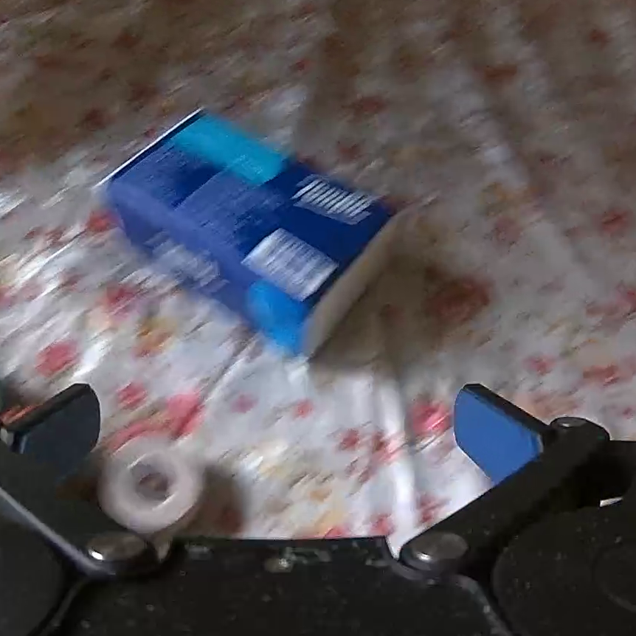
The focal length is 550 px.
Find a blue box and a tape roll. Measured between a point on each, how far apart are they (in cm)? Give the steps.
Blue box: pixel (265, 235), depth ~ 29.5 cm
Tape roll: pixel (150, 488), depth ~ 24.8 cm
Offset across the image ~ 13.7 cm
Depth offset = 29.5 - 24.8 = 4.7 cm
Distance = sqrt(offset across the image**2 + depth offset**2) = sqrt(13.7**2 + 4.7**2) = 14.5 cm
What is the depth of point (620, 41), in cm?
60.6
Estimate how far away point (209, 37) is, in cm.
55.4
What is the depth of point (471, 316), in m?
0.337
